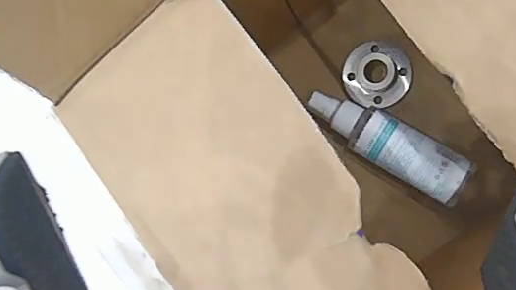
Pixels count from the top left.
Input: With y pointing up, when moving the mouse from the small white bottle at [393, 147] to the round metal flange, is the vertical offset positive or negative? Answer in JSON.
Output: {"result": "positive"}
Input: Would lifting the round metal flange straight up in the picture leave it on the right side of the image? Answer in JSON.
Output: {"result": "yes"}
